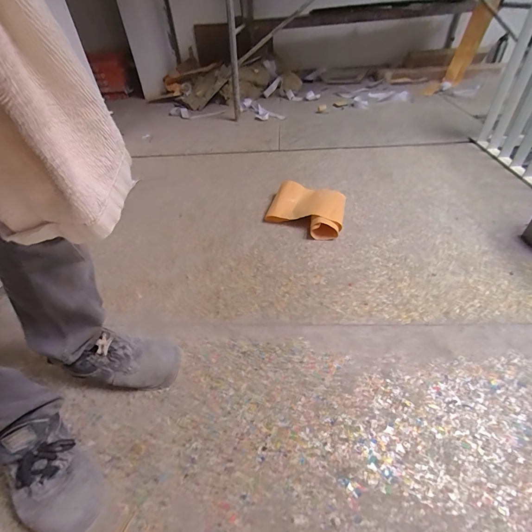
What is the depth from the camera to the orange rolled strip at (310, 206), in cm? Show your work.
Edge pixels: (269, 205), (343, 222)
Real span across the view ≈ 28.0 cm
Span in the image = √((343 − 269)² + (222 − 205)²) = 76 px
Focal length ≈ 300 px
Distance = focal length × real span ÷ span in the image = 300 × 28.0 ÷ 76 = 110.5 cm
